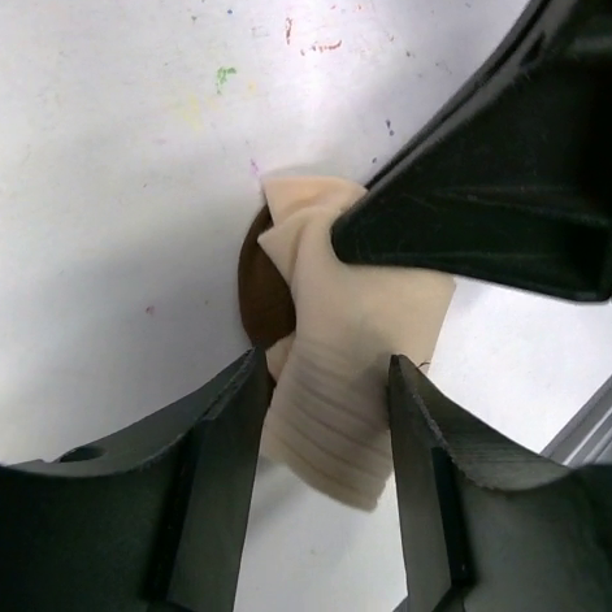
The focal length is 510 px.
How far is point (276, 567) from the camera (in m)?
0.179
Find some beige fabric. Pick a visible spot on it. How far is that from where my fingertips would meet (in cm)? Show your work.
Where the fingertips would meet: pixel (327, 364), depth ≈ 14.9 cm
Beige fabric: pixel (363, 313), depth ≈ 15.6 cm
Forward = object depth − fingertip depth = 15.6 − 14.9 = 0.7 cm
Right of the fingertips ≈ 1.1 cm
Down from the fingertips ≈ -1.5 cm
Straight-line distance = √(forward² + right² + down²) = √(0.7² + 1.1² + (-1.5)²) = 2.0 cm
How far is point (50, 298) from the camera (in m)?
0.137
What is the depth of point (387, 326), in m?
0.158
